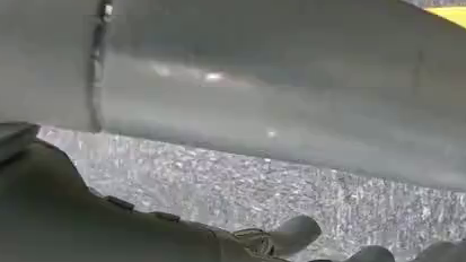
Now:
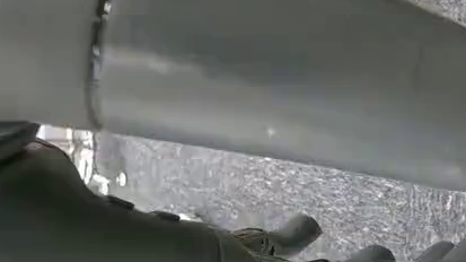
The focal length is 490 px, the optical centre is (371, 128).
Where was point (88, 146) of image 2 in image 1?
out of view
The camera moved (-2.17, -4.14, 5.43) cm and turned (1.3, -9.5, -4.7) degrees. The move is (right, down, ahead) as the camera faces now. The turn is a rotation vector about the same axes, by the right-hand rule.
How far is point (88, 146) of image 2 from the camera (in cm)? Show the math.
Same point in image 1: out of view, so can't triangulate
Estimated depth ~ 161.8 cm
